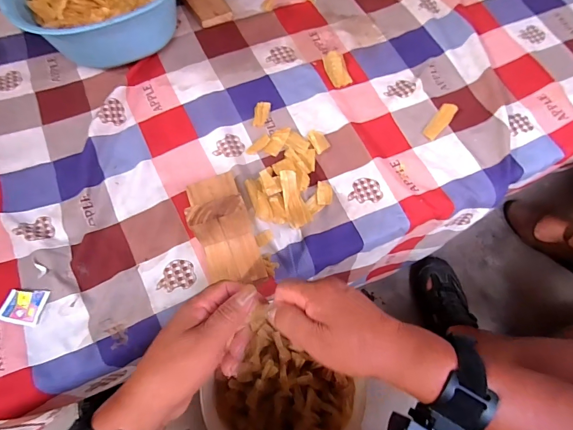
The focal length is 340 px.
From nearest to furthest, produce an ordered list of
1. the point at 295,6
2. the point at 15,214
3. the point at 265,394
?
the point at 15,214, the point at 265,394, the point at 295,6

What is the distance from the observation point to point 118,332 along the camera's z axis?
1.384ft

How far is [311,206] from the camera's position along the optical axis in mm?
487

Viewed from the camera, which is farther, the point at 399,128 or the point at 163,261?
the point at 399,128

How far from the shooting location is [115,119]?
540 mm

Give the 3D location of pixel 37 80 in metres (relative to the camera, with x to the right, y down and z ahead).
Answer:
(-0.409, -0.222, 0.573)

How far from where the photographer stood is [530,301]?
0.814m

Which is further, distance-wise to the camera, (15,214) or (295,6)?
(295,6)

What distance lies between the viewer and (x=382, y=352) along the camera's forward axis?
265 mm

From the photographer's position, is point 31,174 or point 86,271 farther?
point 31,174

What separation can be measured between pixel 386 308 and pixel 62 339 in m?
0.635

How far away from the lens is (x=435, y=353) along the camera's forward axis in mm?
267

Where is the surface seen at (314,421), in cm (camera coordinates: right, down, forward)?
(4.5, 33.2, 54.4)

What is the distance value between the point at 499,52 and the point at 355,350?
59.7 centimetres

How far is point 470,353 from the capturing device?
0.874 feet

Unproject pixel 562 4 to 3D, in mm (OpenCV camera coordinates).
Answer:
(506, -383, 640)

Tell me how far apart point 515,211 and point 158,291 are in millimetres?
828

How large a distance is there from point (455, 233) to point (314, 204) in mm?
282

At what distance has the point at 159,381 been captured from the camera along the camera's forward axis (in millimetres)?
269

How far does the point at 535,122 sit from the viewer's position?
21.30 inches

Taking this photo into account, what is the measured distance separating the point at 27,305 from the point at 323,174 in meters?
0.429

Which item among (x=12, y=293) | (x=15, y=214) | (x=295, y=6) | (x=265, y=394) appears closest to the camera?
(x=12, y=293)

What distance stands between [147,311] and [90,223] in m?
0.151
